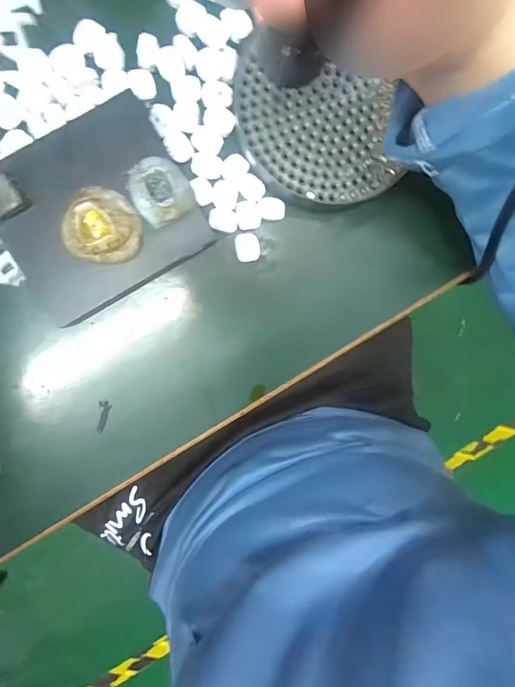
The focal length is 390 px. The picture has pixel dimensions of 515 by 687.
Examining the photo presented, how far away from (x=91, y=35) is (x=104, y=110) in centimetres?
4.1

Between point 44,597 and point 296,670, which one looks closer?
point 296,670

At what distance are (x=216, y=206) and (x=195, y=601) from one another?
308 millimetres

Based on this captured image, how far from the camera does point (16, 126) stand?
22.3 centimetres

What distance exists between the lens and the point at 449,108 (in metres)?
0.17

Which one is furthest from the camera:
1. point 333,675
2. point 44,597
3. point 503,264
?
point 44,597

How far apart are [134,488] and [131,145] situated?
373 mm

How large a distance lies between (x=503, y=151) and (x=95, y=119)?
20.9 centimetres

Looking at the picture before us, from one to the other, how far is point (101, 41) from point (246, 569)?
36.1 cm

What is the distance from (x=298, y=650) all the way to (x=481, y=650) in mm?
96

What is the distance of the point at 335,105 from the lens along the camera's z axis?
0.775 feet

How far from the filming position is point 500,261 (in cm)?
23.3

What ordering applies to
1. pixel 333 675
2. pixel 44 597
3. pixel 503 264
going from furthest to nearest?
pixel 44 597, pixel 503 264, pixel 333 675

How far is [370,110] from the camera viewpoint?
238mm

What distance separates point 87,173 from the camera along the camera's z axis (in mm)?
218

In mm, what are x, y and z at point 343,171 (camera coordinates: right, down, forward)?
(52, -106, 242)

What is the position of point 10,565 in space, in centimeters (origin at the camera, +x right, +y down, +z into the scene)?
(-71.3, 64.0, 113.9)

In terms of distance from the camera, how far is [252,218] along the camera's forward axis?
243mm

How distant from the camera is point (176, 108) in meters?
0.23

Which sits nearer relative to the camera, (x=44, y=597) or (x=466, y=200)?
(x=466, y=200)

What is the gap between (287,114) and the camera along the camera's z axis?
0.23m

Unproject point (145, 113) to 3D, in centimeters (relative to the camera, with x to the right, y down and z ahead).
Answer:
(-6.4, -13.2, 22.6)

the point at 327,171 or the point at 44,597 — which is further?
the point at 44,597
